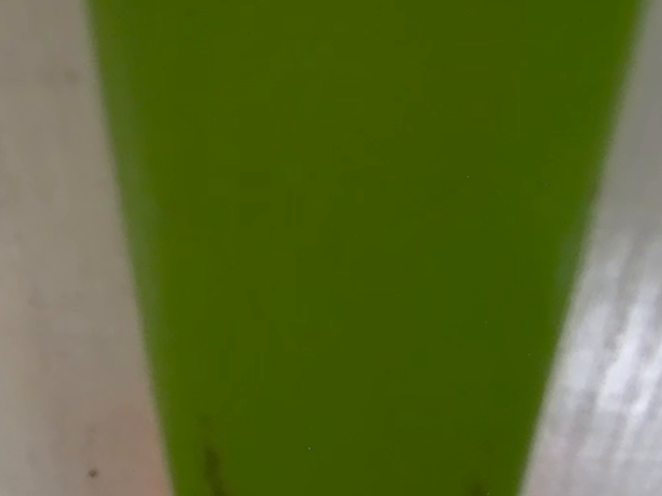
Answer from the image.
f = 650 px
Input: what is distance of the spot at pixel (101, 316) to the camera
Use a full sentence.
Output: The camera sees the spot at pixel (101, 316) at a depth of 6.2 centimetres.
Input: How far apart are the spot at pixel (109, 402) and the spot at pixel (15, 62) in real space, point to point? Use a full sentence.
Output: The direct distance between the spot at pixel (109, 402) and the spot at pixel (15, 62) works out to 3.2 centimetres.
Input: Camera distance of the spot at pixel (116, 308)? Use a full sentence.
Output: Measured from the camera, the spot at pixel (116, 308) is 6.1 centimetres away.
